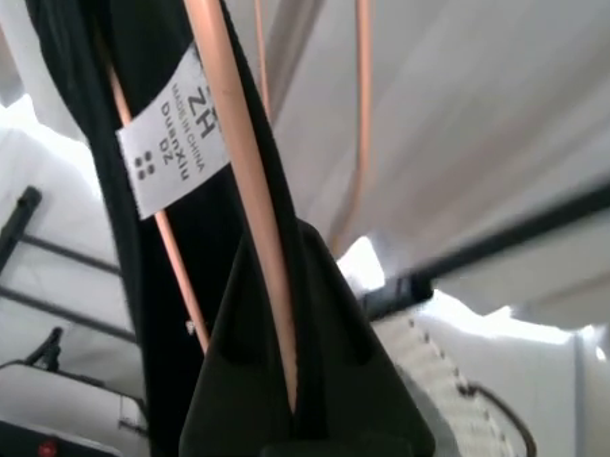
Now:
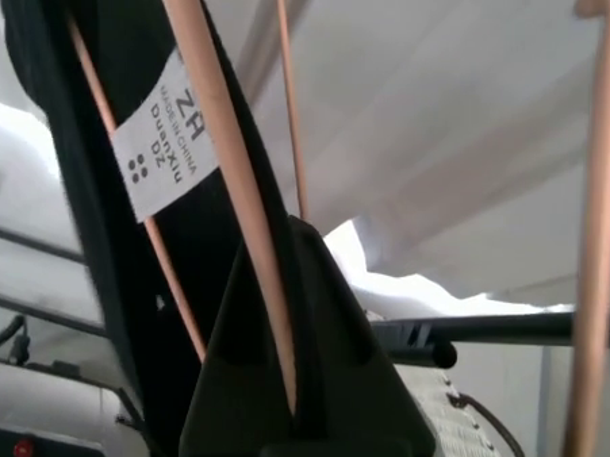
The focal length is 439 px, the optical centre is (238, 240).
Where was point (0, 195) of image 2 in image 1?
[50, 214]
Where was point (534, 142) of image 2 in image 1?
[522, 143]
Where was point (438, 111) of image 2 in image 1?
[434, 120]
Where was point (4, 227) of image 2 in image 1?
[51, 241]
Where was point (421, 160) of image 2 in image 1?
[425, 169]
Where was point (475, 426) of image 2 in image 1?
[485, 416]
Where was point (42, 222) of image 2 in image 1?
[86, 239]
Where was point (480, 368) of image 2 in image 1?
[508, 390]
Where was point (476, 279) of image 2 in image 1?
[495, 291]
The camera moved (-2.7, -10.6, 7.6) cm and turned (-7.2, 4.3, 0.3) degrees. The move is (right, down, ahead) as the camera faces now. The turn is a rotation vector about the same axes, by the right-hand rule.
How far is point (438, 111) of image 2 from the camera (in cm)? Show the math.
In image 1: (434, 120)
Lens distortion: small
With the camera's turn undone = (434, 120) rotated by (7.2, -4.3, -0.3) degrees = (402, 62)
Disparity in y = 62 - 111 = -49 px
Pixels from centre = 62 - 240 = -178 px
Depth = (focal length * move down - pixels from centre * move ahead) / disparity = (439 * (-10.6) - (-178) * 7.6) / (-49) = (-4653.4 - (-1352.8)) / (-49) = -3300.6 / (-49) = 67.4 cm
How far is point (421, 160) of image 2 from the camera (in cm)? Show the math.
In image 1: (425, 169)
Lens distortion: small
With the camera's turn undone = (425, 169) rotated by (7.2, -4.3, -0.3) degrees = (391, 113)
Disparity in y = 113 - 160 = -47 px
Pixels from centre = 113 - 240 = -127 px
Depth = (focal length * move down - pixels from centre * move ahead) / disparity = (439 * (-10.6) - (-127) * 7.6) / (-47) = (-4653.4 - (-965.2)) / (-47) = -3688.2 / (-47) = 78.5 cm
